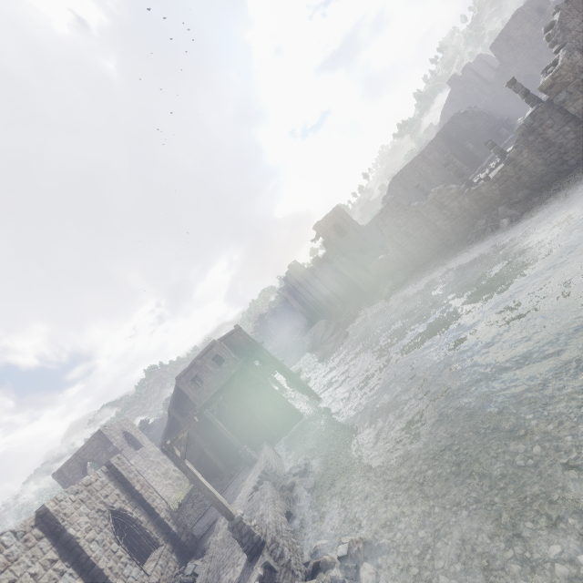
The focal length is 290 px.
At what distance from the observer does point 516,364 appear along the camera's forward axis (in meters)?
10.2

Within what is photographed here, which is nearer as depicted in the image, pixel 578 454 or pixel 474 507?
pixel 578 454

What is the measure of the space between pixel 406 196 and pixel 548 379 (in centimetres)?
3421

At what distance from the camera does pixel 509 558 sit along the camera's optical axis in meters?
5.89

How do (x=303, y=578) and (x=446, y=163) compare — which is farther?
(x=446, y=163)

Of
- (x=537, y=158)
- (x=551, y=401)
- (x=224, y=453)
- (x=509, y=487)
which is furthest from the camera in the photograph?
(x=224, y=453)

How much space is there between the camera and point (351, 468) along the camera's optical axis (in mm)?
13141

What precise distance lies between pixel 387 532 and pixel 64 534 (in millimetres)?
11729

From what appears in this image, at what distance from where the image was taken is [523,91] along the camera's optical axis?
18.2m

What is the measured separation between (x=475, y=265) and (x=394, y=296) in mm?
12232

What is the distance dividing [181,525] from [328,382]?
16427mm

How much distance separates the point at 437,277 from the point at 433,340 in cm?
959

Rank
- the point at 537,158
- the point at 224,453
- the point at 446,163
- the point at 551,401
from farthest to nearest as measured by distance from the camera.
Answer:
1. the point at 224,453
2. the point at 446,163
3. the point at 537,158
4. the point at 551,401

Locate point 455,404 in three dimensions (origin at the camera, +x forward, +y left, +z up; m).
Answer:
(11.12, -6.24, -4.29)

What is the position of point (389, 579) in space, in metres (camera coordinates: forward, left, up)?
(7.44, -2.50, -7.36)

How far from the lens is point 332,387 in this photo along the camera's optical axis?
26297 millimetres

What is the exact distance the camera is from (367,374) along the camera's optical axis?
71.9ft

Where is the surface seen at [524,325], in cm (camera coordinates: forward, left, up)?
(1161, -927, -136)

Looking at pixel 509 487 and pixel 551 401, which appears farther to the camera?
pixel 551 401

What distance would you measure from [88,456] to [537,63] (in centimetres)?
6807

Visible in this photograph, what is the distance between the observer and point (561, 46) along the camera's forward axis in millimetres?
15305

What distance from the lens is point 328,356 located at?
39344 millimetres

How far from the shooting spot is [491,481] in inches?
297
